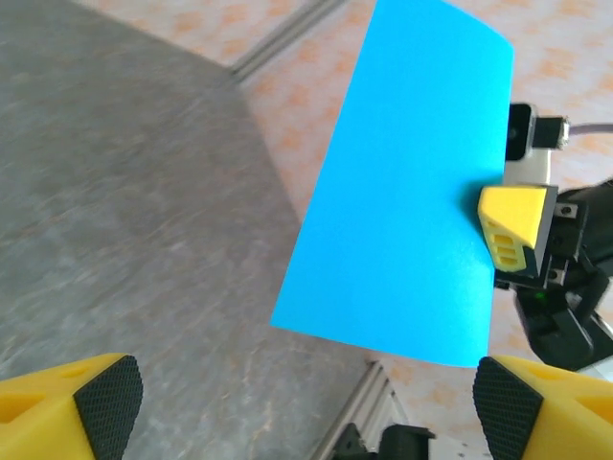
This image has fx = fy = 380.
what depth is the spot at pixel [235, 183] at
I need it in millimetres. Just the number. 652
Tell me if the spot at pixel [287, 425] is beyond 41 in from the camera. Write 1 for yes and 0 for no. 0
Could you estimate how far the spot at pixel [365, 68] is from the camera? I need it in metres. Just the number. 0.185
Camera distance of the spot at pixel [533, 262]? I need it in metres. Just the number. 0.216
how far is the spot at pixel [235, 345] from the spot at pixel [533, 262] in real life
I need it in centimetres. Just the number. 37.7
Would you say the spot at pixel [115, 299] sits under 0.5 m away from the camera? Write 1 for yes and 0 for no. 1
